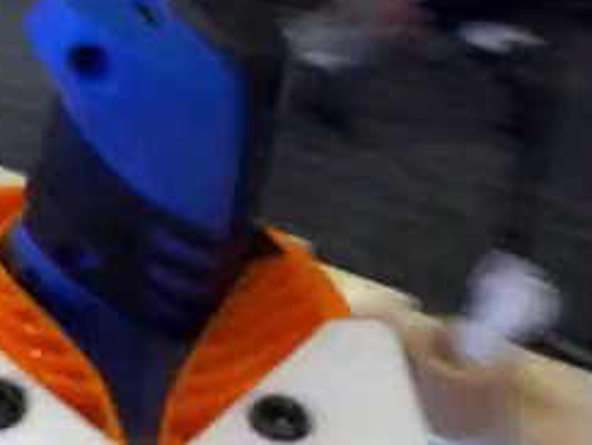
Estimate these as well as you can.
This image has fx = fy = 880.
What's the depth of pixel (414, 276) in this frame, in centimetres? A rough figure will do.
Roughly 212 cm from the viewpoint.
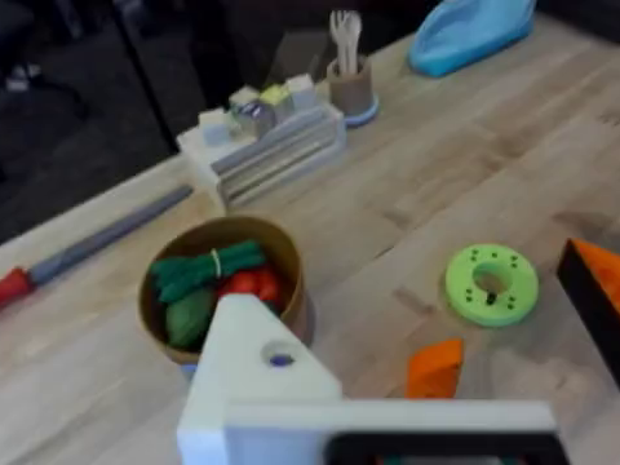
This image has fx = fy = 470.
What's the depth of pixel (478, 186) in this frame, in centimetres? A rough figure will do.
Roughly 55 cm from the viewpoint.
